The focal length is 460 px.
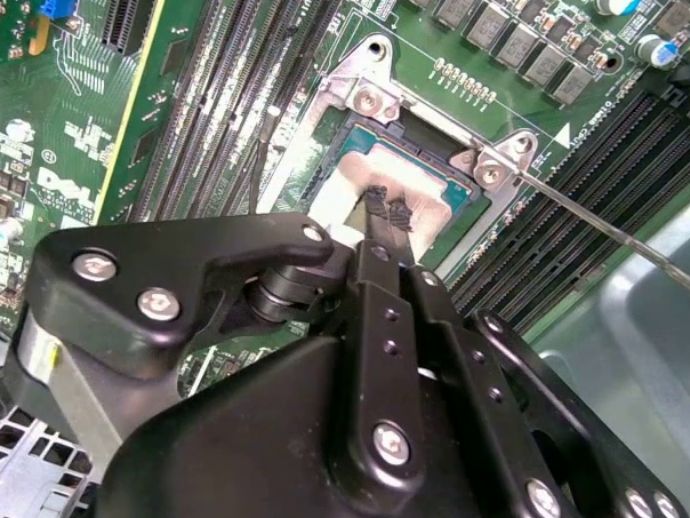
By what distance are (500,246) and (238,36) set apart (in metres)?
0.11

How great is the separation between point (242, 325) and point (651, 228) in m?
0.15

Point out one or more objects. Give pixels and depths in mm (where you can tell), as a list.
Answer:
- thin lever (614, 231)
- cpu (427, 194): 152 mm

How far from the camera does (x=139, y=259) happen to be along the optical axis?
76mm

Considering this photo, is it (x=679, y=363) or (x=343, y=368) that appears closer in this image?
(x=343, y=368)

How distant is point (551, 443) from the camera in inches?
3.89

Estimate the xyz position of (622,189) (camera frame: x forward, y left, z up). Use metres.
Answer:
(0.152, -0.093, 0.023)

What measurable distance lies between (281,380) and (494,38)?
4.30 inches

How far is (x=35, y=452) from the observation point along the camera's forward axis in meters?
0.23

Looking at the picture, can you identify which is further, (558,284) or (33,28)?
(558,284)

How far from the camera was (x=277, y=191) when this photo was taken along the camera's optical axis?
0.16 m

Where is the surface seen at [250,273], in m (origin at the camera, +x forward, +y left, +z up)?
(0.101, 0.021, -0.003)

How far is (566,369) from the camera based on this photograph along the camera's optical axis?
0.574ft

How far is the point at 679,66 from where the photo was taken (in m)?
0.12

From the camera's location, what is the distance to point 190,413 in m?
0.06

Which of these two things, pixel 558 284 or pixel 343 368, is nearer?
pixel 343 368

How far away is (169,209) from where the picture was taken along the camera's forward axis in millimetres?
164

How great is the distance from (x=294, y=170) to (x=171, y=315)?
0.09m
